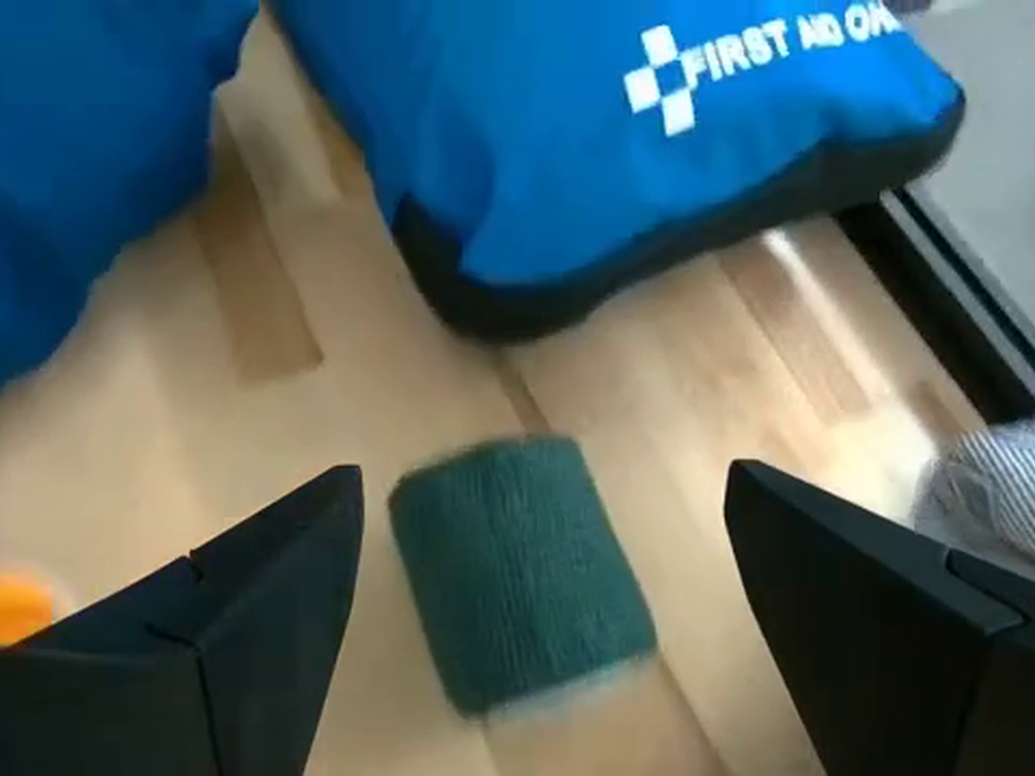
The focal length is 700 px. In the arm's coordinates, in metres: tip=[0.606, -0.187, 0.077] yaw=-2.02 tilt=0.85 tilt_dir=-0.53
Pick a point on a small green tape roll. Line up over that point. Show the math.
Small green tape roll: pixel (525, 572)
Where the gripper would land: (534, 563)
Gap right in the image ≈ -0.002 m
Gap up in the image ≈ -0.002 m
Image right, in the arm's axes = (cos(yaw), sin(yaw)) = (cos(-2.02), sin(-2.02)) = (-0.434, -0.901)
Image up, in the arm's axes = (-sin(yaw), cos(yaw)) = (0.901, -0.434)
Move = gap right * image right + gap up * image up = -0.002 * (-0.434, -0.901) + (-0.002) * (0.901, -0.434) = (-0.001, 0.003) m
New position = tip + move = (0.606, -0.187) + (-0.001, 0.003) = (0.605, -0.184) m
Length of the move = sqrt((-0.001)^2 + 0.003^2) = 0.003 m
Lined up already (within 0.02 m)? 0.003 < 0.02, so yes
